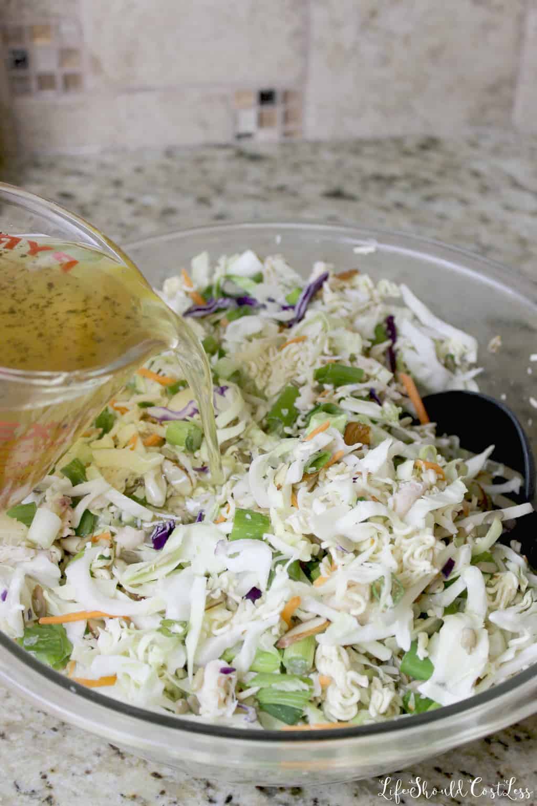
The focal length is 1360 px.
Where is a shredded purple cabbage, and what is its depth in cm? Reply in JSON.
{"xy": [394, 339], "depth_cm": 72.3}
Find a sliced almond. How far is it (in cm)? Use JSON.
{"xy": [303, 631], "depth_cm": 55.8}
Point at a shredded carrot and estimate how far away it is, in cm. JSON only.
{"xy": [76, 616], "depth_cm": 57.4}
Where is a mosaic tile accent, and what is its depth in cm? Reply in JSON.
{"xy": [267, 114], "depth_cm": 97.8}
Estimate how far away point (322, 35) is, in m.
0.934
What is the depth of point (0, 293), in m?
0.545
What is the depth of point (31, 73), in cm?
91.4
